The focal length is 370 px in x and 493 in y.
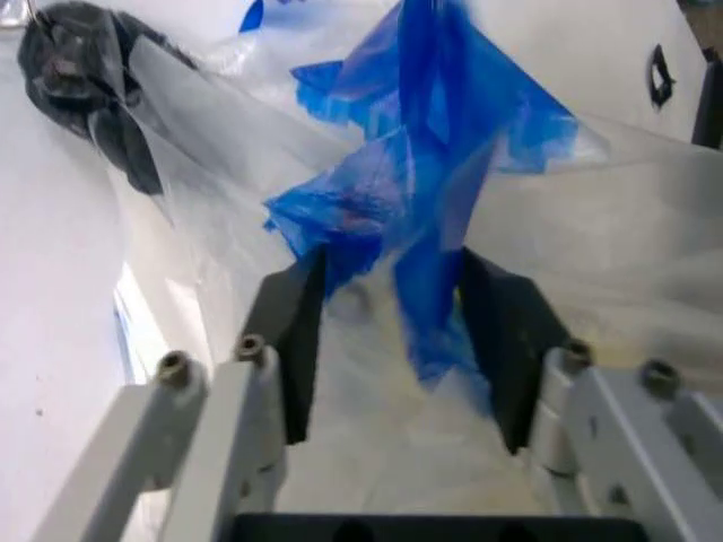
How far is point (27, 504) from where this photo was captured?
0.588 ft

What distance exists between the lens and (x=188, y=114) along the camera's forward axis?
0.185m

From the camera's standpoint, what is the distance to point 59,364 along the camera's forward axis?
18.6 cm

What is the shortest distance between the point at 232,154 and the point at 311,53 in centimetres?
7.4

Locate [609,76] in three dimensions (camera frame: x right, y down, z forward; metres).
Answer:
(0.285, -0.170, 0.411)

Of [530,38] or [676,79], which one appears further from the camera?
[676,79]

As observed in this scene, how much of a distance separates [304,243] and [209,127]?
3.46 inches

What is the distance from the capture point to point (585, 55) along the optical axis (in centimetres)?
39.3

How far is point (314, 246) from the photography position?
14.1 cm

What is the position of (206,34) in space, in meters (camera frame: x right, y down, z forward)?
(-0.093, -0.111, 0.222)

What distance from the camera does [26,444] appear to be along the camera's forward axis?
0.590ft

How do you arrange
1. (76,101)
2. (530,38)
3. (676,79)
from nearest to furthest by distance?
(76,101)
(530,38)
(676,79)

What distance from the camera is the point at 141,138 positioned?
167 mm

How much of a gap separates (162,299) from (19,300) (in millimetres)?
66

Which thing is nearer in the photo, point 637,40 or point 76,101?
point 76,101

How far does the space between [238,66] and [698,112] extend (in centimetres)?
62.8

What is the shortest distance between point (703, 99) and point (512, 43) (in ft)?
1.264

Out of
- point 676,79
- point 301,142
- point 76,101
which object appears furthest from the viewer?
point 676,79

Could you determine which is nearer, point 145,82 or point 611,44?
point 145,82

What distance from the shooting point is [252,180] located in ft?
0.651

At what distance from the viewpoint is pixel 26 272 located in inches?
7.14

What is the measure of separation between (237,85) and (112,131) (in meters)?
0.071

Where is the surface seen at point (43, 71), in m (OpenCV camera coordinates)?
(-0.144, -0.070, 0.165)
